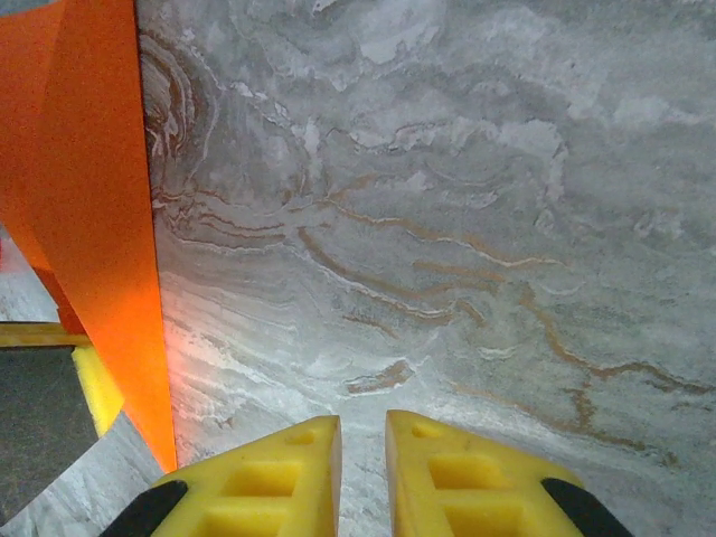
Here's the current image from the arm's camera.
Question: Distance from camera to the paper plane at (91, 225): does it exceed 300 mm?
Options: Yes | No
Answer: No

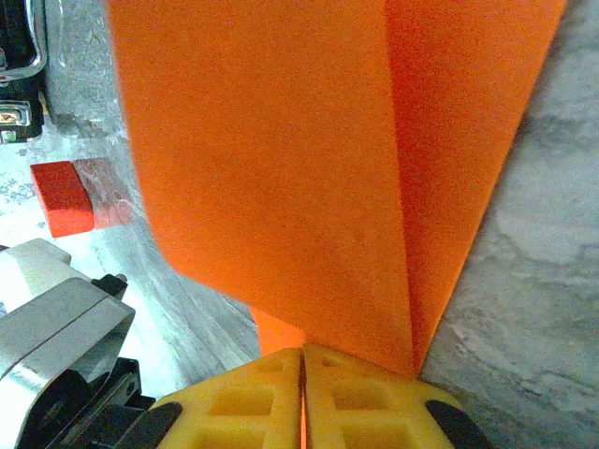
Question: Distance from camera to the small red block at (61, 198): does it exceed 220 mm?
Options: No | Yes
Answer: Yes

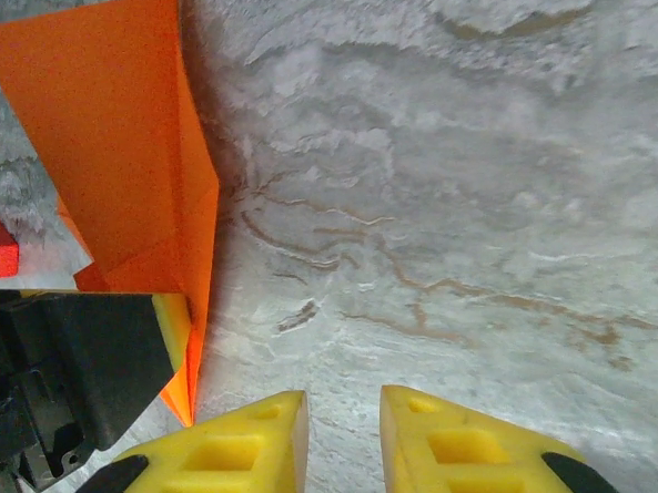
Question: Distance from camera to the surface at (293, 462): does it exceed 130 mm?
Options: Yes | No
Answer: No

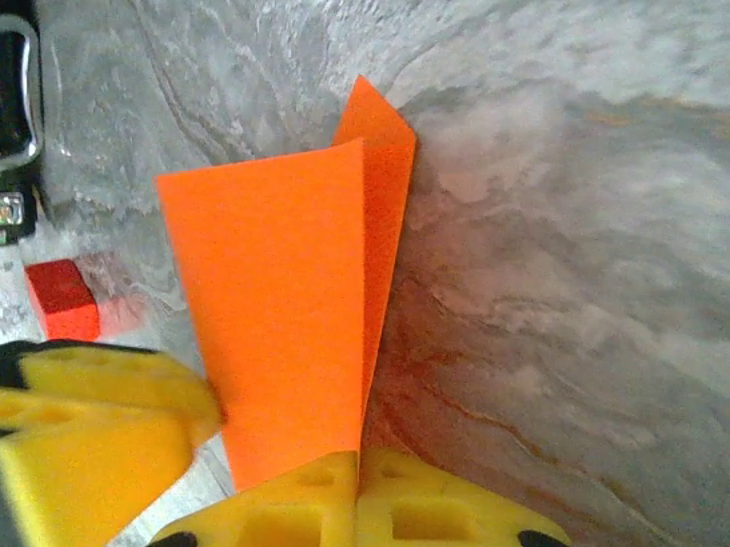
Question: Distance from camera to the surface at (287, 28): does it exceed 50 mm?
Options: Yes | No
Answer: Yes

